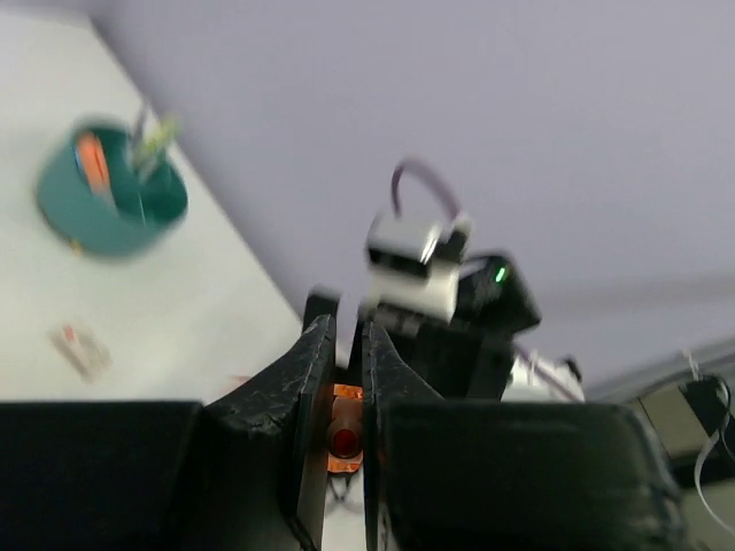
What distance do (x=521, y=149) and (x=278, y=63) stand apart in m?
0.41

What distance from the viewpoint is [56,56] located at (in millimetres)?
652

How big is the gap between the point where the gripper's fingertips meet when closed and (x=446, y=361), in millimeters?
153

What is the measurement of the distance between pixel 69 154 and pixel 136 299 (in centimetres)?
18.6

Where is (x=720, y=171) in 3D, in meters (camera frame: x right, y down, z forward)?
(0.494, -0.151, 0.623)

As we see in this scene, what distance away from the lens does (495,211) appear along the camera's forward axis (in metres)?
0.73

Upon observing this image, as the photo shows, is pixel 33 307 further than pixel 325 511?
No

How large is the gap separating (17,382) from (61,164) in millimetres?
228

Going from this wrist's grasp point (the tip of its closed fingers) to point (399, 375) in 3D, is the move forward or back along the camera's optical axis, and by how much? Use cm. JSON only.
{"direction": "back", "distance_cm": 5.4}

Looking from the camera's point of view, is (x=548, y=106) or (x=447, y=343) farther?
(x=548, y=106)

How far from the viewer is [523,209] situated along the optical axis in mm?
718

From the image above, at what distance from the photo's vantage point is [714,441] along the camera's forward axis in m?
0.72

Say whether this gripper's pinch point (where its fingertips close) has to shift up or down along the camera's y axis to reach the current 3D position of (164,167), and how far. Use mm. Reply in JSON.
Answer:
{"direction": "up", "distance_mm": 157}

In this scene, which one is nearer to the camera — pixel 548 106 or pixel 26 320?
pixel 26 320

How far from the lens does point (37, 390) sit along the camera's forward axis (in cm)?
42.7

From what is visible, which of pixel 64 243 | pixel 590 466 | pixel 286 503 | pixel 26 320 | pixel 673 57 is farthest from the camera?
pixel 673 57

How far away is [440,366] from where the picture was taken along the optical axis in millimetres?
289

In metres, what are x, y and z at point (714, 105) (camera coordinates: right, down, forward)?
(0.465, -0.234, 0.598)

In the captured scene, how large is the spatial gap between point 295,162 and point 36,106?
14.53 inches

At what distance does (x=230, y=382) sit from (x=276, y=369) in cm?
57.9

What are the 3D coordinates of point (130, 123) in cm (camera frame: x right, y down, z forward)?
(-38.0, -25.1, 71.6)

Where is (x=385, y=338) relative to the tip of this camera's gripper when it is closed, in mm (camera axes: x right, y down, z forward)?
(11, 0, -24)

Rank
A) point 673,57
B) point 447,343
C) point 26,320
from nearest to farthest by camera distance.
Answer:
point 447,343 → point 26,320 → point 673,57

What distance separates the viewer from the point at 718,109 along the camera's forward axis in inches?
23.57

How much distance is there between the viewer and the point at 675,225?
66.3 centimetres

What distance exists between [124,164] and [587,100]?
0.61 metres

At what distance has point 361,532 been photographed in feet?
2.34
